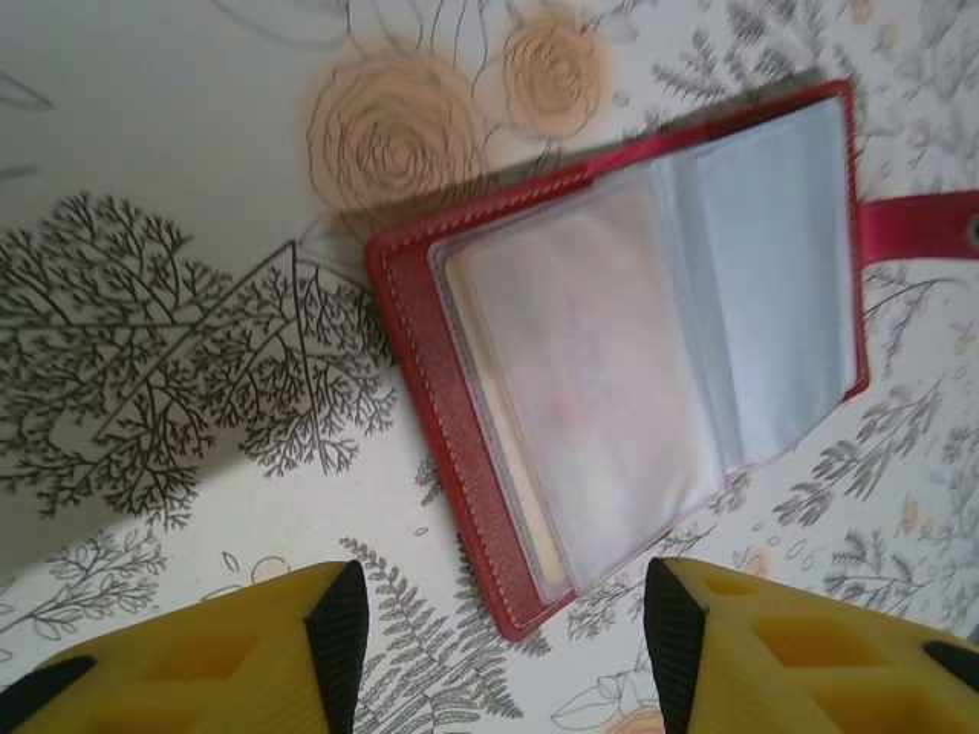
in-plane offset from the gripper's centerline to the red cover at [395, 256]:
left: 0.8 in and up: 1.6 in
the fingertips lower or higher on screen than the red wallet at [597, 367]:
lower
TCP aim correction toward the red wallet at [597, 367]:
right: 0.9 in and up: 0.4 in
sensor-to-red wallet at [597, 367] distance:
5.7 in
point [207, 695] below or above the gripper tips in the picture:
below
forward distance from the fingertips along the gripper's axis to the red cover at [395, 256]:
1.8 in
